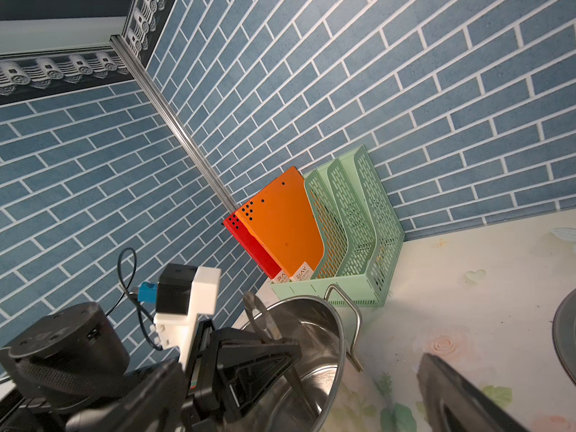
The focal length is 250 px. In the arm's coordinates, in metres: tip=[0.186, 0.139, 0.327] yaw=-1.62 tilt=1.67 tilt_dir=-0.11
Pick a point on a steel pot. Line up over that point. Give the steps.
Steel pot: at (341, 390)
Where the gripper would land: below the image
Gap right in the image ≈ -0.045 m
Gap up in the image ≈ 0.124 m
Image right, in the arm's axes = (cos(yaw), sin(yaw)) = (cos(-1.62), sin(-1.62)) = (-0.049, -0.999)
Image up, in the arm's axes = (-sin(yaw), cos(yaw)) = (0.999, -0.049)
Move = gap right * image right + gap up * image up = -0.045 * (-0.049, -0.999) + 0.124 * (0.999, -0.049) = (0.126, 0.039) m
Goal = tip + move = (0.186, 0.139) + (0.126, 0.039) = (0.312, 0.178) m
Length of the move = sqrt(0.126^2 + 0.039^2) = 0.132 m
Lined up already (within 0.02 m)? 0.132 >= 0.02, so no
